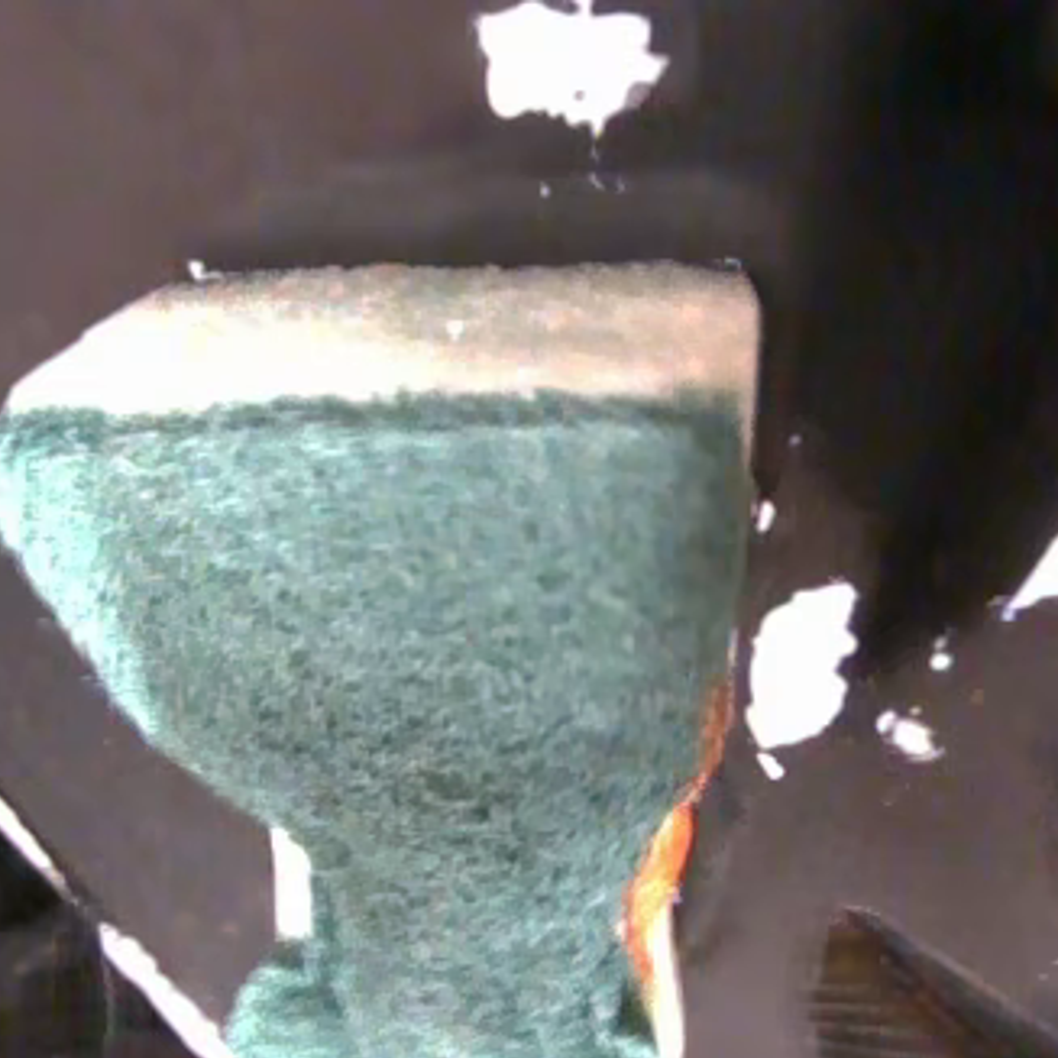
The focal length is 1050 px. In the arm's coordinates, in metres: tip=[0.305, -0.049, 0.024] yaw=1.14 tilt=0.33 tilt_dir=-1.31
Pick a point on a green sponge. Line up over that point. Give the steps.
Green sponge: at (399, 648)
Where the gripper would land: (527, 729)
Error right in the picture ≈ -0.004 m
Error up in the picture ≈ 0.039 m
Picture right, in the arm's axes = (cos(yaw), sin(yaw)) = (cos(1.14), sin(1.14)) = (0.418, 0.909)
Picture up, in the arm's axes = (-sin(yaw), cos(yaw)) = (-0.909, 0.418)
Move = error right × picture right + error up × picture up = -0.004 × (0.418, 0.909) + 0.039 × (-0.909, 0.418) = (-0.037, 0.013) m
Target = tip + move = (0.305, -0.049) + (-0.037, 0.013) = (0.268, -0.036) m
Length of the move = √((-0.037)² + 0.013²) = 0.039 m
Lined up already (within 0.02 m)? 0.039 ≥ 0.02, so no
